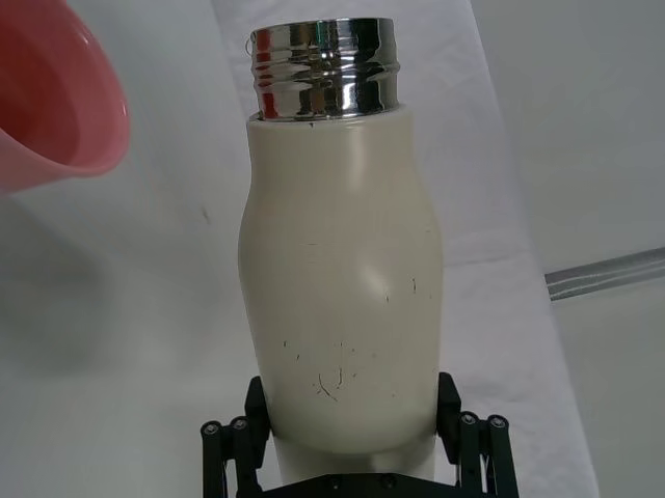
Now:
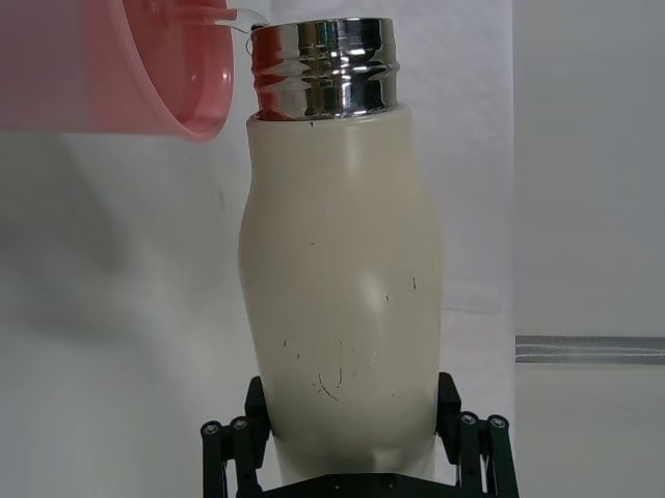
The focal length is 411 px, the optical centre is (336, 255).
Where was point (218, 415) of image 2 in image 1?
hidden
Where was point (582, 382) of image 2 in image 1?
[633, 304]
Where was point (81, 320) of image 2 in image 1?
[81, 353]
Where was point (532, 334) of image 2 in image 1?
[566, 268]
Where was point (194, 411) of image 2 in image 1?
[225, 414]
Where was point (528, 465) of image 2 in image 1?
[595, 400]
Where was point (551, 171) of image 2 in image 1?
[546, 98]
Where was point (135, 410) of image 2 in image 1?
[158, 423]
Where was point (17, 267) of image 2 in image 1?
[3, 321]
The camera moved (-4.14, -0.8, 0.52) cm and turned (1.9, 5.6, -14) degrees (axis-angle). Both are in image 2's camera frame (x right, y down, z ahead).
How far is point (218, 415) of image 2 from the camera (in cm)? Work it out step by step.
Same point in image 1: hidden, so can't triangulate
Depth ≈ 33.3 cm
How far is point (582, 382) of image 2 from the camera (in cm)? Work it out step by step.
Same point in image 1: (633, 304)
Lens distortion: small
Without the rotation = (633, 304) rotated by (-1.9, -5.6, 14) degrees = (557, 376)
Shift in x = 557 − 582 = -25 px
Pixels from centre = 557 − 336 = 221 px
Depth = (focal length × move right − pixels from centre × move ahead) ÷ shift = (411 × (-4.14) − 221 × 0.52) ÷ (-25) = (-1701.54 − 114.92) ÷ (-25) = -1816.46 ÷ (-25) = 72.7 cm
